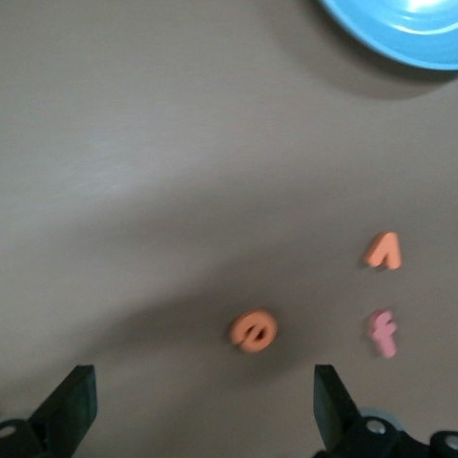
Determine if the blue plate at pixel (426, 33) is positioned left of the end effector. no
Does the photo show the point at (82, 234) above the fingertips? yes
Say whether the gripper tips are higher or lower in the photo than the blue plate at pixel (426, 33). lower
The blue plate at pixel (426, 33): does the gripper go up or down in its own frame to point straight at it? up
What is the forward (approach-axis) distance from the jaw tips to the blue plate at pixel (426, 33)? 9.5 centimetres
